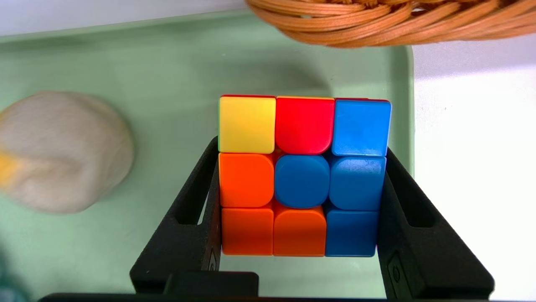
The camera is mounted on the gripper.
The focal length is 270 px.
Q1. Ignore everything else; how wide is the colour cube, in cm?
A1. 5.8 centimetres

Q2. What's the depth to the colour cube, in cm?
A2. 9.7 centimetres

